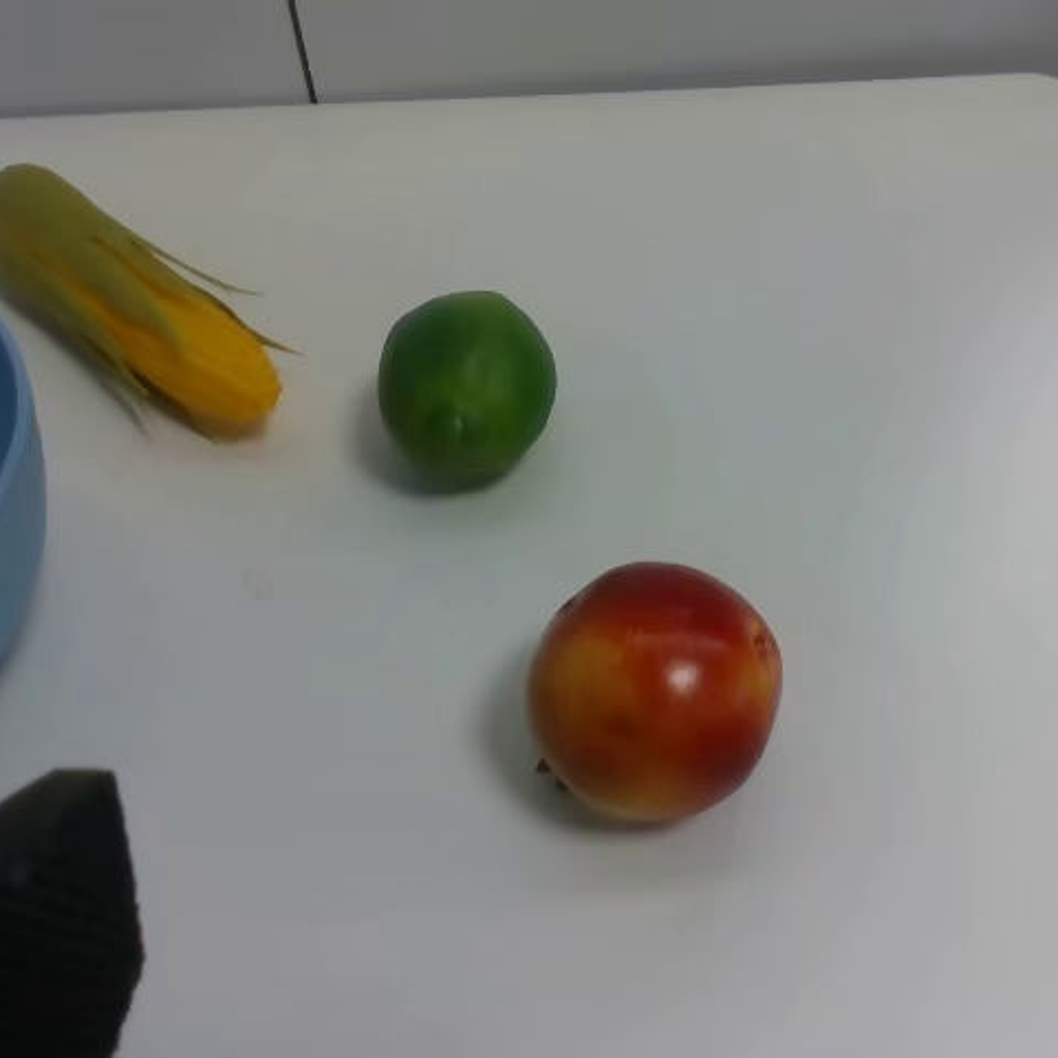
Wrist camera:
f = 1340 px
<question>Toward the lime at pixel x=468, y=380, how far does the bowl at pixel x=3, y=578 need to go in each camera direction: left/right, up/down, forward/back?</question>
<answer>Right by 0.129 meters; up by 0.068 meters; forward by 0.070 meters.</answer>
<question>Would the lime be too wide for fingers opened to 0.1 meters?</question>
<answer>No.</answer>
